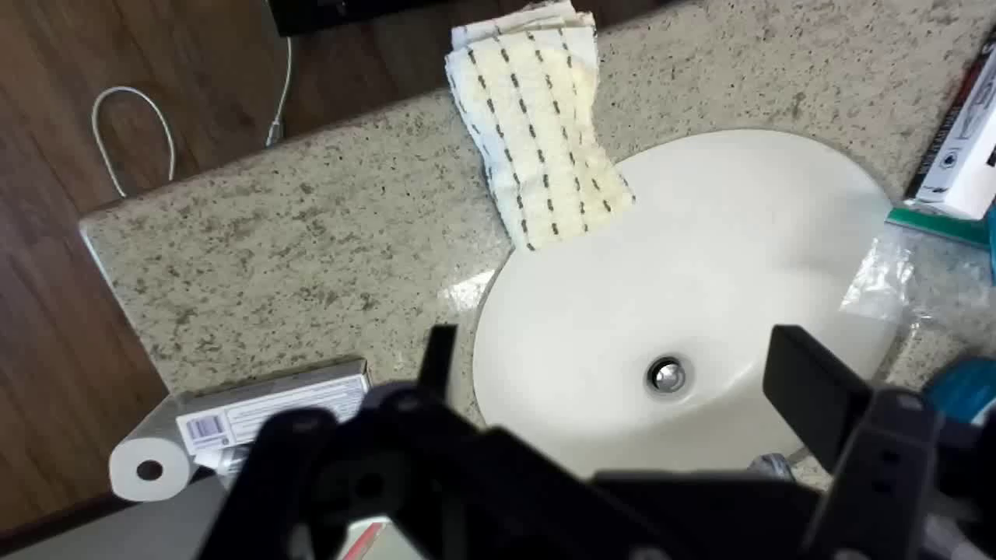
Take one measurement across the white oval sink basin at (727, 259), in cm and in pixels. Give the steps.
Actual span ≈ 33.5 cm
Opposite edges: (481, 312), (843, 293)
Apparent span = sqrt((843 - 481)^2 + (312 - 293)^2) = 362 px
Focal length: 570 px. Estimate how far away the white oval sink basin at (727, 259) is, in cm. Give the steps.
Distance from the camera = focal length * actual span / apparent span = 570 * 33.5 / 362 = 52.7 cm
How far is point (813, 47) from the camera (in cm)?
45.5
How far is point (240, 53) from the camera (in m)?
1.190
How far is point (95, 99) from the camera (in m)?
1.181
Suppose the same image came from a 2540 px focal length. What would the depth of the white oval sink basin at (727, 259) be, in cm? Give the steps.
Distance from the camera = focal length * actual span / apparent span = 2540 * 33.5 / 362 = 235.1 cm
